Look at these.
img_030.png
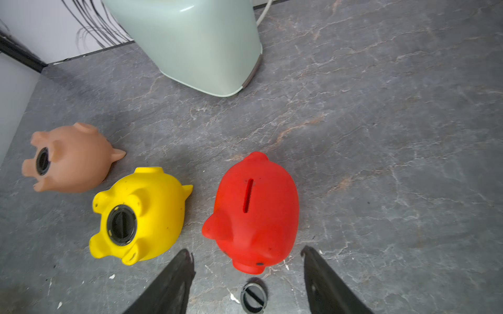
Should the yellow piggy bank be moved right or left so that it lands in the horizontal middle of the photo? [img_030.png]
right
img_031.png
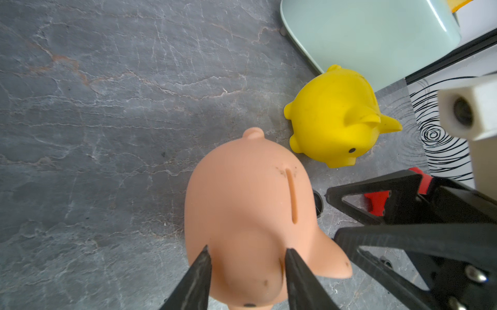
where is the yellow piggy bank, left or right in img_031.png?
right
